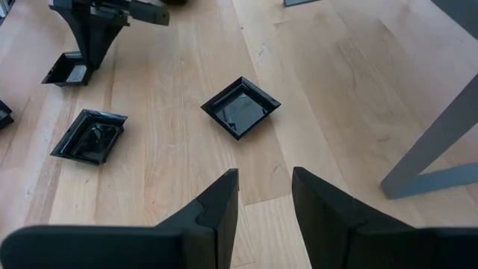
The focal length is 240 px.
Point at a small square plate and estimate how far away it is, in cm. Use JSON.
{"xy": [70, 73], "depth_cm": 33.7}
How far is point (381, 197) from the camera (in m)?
0.209
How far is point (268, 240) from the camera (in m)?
0.202
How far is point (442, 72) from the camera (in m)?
0.272
